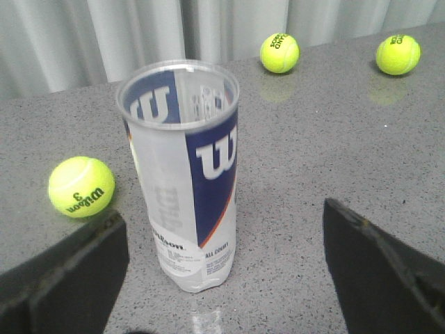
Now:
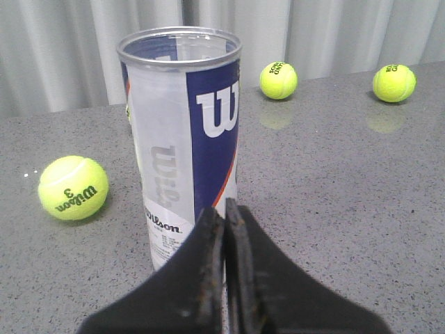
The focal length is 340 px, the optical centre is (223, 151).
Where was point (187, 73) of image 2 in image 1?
[186, 134]
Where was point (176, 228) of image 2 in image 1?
[180, 246]
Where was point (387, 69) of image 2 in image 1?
[392, 42]
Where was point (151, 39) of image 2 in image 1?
[149, 75]
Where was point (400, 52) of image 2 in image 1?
[408, 11]
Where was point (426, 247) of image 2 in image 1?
[413, 239]
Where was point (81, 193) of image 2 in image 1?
[89, 196]
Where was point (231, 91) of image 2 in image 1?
[229, 138]
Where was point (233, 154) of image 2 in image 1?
[232, 185]
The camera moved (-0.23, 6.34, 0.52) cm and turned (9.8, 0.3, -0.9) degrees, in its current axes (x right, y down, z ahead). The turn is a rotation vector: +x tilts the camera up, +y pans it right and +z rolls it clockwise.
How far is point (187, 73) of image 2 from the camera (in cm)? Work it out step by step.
Match in image 1: (186, 134)
Lens distortion: small
With the camera's turn undone = (186, 134) rotated by (-9.8, -0.3, 0.9) degrees = (184, 192)
Disparity in y = 192 - 73 = 119 px
Pixels from centre = 192 - 151 = 41 px
Depth = (focal length × move down - pixels from centre × move ahead) / disparity = (340 × 6.34 - 41 × 0.52) / 119 = (2155.6 - 21.32) / 119 = 2134.28 / 119 = 17.9 cm
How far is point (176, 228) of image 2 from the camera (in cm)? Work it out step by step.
Match in image 1: (180, 246)
Lens distortion: small
With the camera's turn undone = (180, 246) rotated by (-9.8, -0.3, 0.9) degrees = (173, 312)
Disparity in y = 312 - 228 = 84 px
Pixels from centre = 312 - 151 = 161 px
Depth = (focal length × move down - pixels from centre × move ahead) / disparity = (340 × 6.34 - 161 × 0.52) / 84 = (2155.6 - 83.72) / 84 = 2071.88 / 84 = 24.7 cm
